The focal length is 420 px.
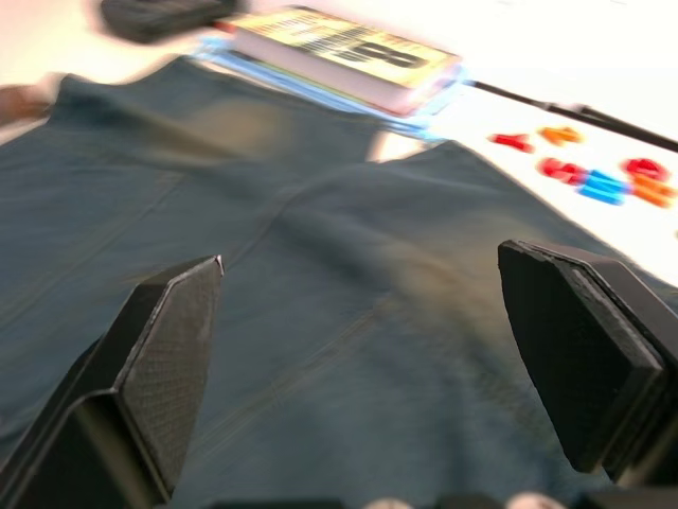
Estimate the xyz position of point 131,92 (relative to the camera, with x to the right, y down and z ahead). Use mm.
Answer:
(-215, -165, 433)

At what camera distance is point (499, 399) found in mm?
224

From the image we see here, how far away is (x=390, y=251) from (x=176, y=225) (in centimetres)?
15.6

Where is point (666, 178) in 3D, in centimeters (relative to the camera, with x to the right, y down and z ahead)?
(35.3, -7.4, 42.8)

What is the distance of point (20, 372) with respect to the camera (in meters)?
0.20

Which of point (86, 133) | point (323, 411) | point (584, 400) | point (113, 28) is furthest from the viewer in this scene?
point (113, 28)

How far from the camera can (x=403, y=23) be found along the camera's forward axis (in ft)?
1.86

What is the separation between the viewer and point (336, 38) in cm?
52.1

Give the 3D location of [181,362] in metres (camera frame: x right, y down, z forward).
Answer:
(-0.029, 0.021, 0.076)

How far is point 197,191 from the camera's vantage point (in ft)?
1.07

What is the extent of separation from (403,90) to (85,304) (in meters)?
0.36

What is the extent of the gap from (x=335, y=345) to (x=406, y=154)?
9.40 inches

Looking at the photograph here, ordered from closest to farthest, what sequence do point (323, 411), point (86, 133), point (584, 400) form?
1. point (584, 400)
2. point (323, 411)
3. point (86, 133)

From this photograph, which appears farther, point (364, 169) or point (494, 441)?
point (364, 169)

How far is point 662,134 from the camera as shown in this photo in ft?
1.61

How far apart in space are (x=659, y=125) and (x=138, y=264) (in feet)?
1.94

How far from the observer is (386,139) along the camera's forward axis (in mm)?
422

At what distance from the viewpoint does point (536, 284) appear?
8.1 centimetres

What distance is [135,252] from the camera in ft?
0.88

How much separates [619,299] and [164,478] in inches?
3.20

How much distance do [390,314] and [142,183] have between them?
221 millimetres

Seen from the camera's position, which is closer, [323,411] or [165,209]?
[323,411]

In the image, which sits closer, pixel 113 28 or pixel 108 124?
pixel 108 124
